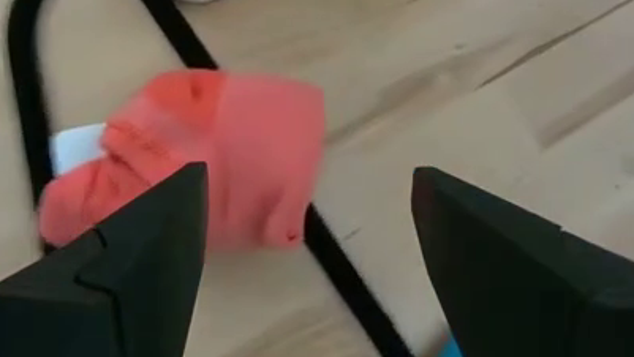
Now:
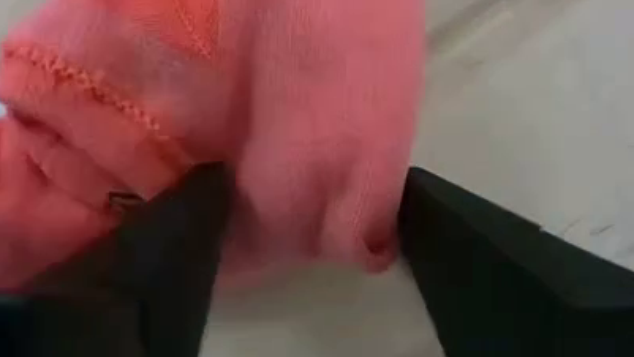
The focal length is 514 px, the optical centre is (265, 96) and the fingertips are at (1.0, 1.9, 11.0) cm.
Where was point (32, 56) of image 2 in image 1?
[121, 127]
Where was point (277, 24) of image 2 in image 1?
[244, 125]
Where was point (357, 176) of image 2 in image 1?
[281, 204]
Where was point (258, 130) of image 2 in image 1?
[230, 174]
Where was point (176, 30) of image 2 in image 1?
[192, 121]
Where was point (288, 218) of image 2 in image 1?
[245, 222]
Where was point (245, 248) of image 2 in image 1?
[225, 240]
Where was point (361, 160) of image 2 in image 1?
[283, 196]
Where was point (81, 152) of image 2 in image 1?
[137, 175]
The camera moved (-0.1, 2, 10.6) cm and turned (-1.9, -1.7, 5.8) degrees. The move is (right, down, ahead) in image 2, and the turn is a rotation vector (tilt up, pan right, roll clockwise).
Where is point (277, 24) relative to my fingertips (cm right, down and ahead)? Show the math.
Match in image 1: (244, 125)
Lens distortion: small
With the camera's turn undone = (244, 125) rotated by (1.9, 1.7, -5.8) degrees = (261, 109)
Disparity in y = 109 − 24 = 85 px
Pixels from centre = 109 − 96 = 13 px
Depth = (focal length × move down − pixels from centre × move ahead) ÷ disparity = (514 × 2 − 13 × 10.6) ÷ 85 = (1028 − 137.8) ÷ 85 = 890.2 ÷ 85 = 10.5 cm
Right of the camera = (x − centre x) × depth ÷ focal length = (277 − 265) × 10.5 ÷ 514 = 0.2 cm
Down from the camera = (y − centre y) × depth ÷ focal length = (24 − 96) × 10.5 ÷ 514 = -1.5 cm
From the fingertips = (right, down, depth) − fingertips = (0.2, -1.5, 10.5) − (1.0, 1.9, 11.0) = (-0.8, -3.4, -0.5) cm
Would closing now pinch that exact spot? no
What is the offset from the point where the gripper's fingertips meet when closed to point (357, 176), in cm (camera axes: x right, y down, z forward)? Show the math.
Match in image 1: (281, 204)
Lens distortion: small
With the camera's turn undone = (281, 204) rotated by (1.9, 1.7, -5.8) degrees = (306, 184)
Disparity in x = 306 − 357 = -51 px
Pixels from centre = 306 − 265 = 41 px
Depth = (focal length × move right − pixels from centre × move ahead) ÷ disparity = (514 × (-0.1) − 41 × 10.6) ÷ (-51) = (-51.4 − 434.6) ÷ (-51) = -486 ÷ (-51) = 9.5 cm
Right of the camera = (x − centre x) × depth ÷ focal length = (357 − 265) × 9.5 ÷ 514 = 1.7 cm
Down from the camera = (y − centre y) × depth ÷ focal length = (176 − 96) × 9.5 ÷ 514 = 1.5 cm
From the fingertips = (right, down, depth) − fingertips = (1.7, 1.5, 9.5) − (1.0, 1.9, 11.0) = (0.7, -0.4, -1.5) cm
Would closing now pinch that exact spot? yes
